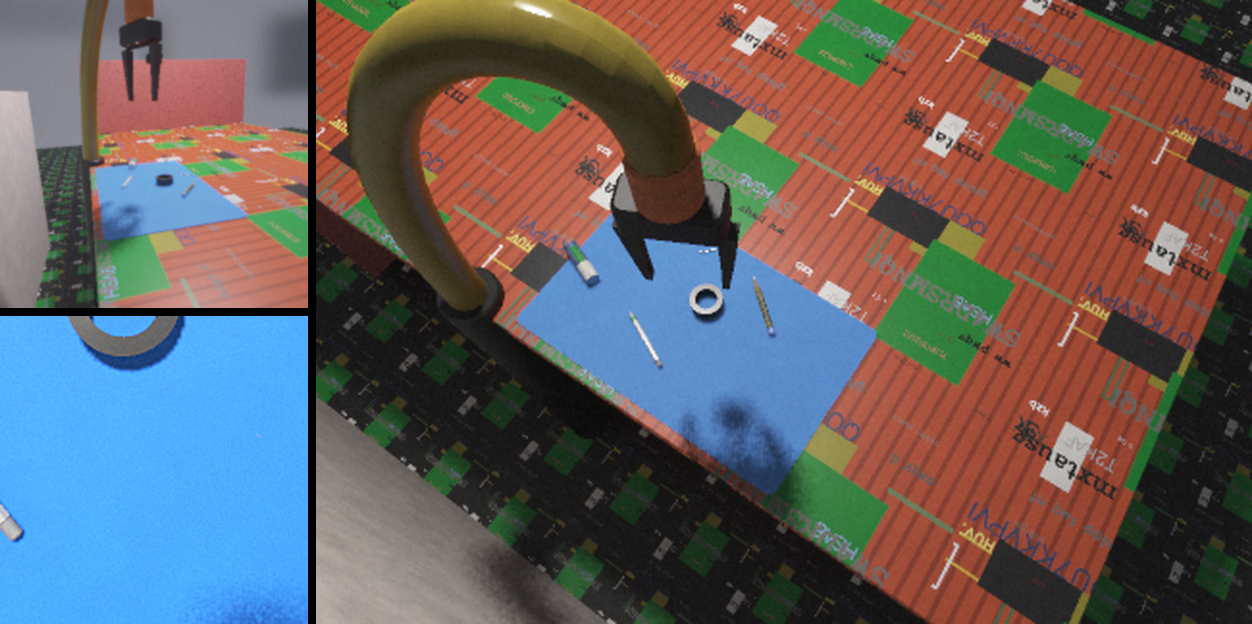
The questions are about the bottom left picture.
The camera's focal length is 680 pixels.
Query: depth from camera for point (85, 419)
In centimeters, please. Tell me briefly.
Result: 30.4 centimeters from the camera.
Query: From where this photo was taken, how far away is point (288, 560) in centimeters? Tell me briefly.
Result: Around 32.0 centimeters.
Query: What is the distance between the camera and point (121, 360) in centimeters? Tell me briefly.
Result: Approximately 30.0 centimeters.
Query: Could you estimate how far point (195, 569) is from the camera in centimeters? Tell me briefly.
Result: The camera is 31.8 centimeters from point (195, 569).
